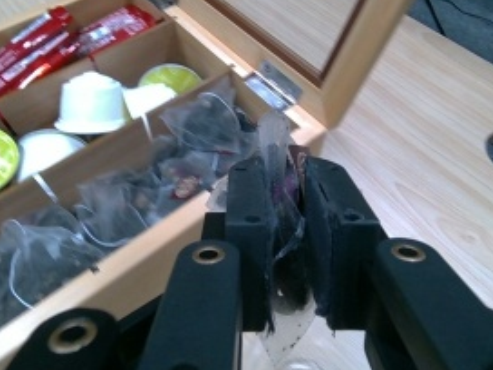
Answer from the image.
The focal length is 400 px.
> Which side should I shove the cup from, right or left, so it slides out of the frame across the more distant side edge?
left
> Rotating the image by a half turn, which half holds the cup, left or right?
right
